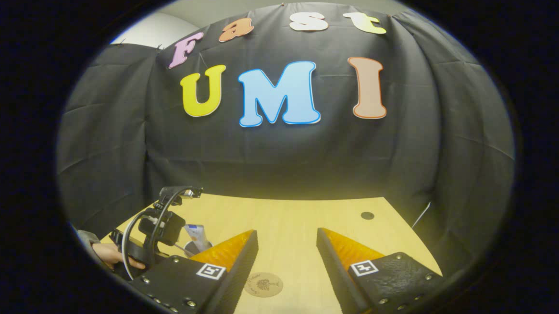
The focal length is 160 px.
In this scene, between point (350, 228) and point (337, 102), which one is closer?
point (350, 228)

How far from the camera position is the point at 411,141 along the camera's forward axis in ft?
1.56

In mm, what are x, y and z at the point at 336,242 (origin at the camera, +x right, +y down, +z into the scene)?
(48, 83, 106)

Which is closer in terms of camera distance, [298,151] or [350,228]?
[350,228]

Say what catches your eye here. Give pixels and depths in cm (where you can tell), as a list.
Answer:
- toothpaste (195, 232): 26.1 cm
- coaster (263, 284)

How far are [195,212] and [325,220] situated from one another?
508 millimetres

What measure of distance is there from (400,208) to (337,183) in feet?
1.25

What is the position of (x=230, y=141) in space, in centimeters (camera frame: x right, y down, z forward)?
(-23.9, -8.9, 73.3)

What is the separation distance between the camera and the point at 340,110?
550 mm

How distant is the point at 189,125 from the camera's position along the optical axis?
2.540 ft

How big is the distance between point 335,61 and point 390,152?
49.9cm

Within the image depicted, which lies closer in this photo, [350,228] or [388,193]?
[350,228]

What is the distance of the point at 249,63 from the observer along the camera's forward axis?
2.055 ft

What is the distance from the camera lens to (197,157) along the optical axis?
794 mm

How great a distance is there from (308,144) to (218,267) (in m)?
0.59

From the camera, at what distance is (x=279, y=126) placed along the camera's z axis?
2.114 feet

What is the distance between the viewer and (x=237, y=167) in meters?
0.75

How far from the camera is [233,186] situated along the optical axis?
2.524ft
